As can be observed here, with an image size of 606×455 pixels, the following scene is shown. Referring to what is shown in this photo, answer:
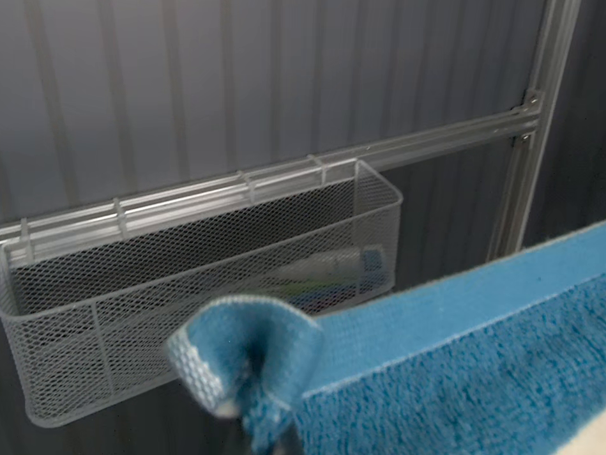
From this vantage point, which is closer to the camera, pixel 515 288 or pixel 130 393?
pixel 515 288

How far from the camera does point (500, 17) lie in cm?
62.2

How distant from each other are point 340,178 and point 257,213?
11.8cm

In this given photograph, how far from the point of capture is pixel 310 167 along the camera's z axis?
0.523m

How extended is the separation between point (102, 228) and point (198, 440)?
15.00 inches

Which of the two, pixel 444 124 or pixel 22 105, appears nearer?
pixel 22 105

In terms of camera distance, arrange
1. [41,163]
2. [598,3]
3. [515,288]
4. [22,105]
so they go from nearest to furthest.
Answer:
1. [515,288]
2. [22,105]
3. [41,163]
4. [598,3]

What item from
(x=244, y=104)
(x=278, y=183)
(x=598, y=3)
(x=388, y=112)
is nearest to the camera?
(x=244, y=104)

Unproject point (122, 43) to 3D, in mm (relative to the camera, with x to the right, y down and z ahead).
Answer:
(-166, -157, 367)

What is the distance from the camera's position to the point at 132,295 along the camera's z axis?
0.339 meters

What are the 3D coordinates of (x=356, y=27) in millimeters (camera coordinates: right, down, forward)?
(62, -219, 496)

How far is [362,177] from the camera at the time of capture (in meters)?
0.540

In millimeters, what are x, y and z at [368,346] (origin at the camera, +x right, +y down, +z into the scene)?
(17, 29, 118)

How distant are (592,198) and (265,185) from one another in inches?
21.29

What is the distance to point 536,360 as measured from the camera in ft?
0.494

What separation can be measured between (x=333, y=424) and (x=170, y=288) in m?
0.276

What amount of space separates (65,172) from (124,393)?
0.645ft

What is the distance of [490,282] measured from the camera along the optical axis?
0.146 m

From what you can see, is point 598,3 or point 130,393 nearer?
point 130,393

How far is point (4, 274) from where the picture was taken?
34.3 cm

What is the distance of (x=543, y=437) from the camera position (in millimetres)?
144

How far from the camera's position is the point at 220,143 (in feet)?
1.524
